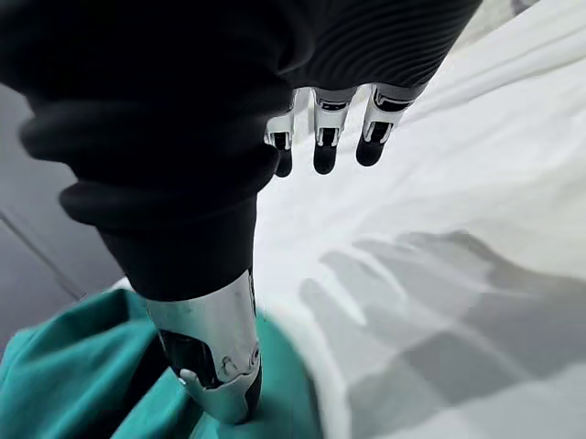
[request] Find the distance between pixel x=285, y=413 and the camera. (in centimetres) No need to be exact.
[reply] 12
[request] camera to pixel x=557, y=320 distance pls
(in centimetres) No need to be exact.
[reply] 10
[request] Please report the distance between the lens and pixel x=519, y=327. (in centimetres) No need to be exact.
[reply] 10
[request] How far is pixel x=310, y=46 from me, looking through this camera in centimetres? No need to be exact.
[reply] 6
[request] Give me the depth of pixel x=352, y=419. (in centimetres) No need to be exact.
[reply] 11
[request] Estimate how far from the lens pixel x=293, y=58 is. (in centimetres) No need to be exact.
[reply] 6
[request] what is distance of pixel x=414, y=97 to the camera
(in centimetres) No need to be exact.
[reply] 12
